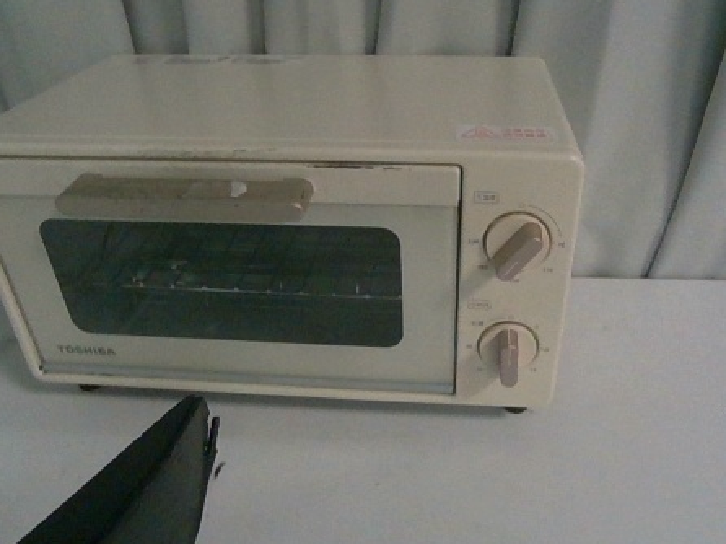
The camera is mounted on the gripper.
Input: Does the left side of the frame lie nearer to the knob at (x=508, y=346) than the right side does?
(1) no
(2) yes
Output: 1
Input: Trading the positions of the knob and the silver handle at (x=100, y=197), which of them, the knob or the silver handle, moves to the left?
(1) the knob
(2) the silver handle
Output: 1
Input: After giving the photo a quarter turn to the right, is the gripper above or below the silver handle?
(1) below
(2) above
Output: 1
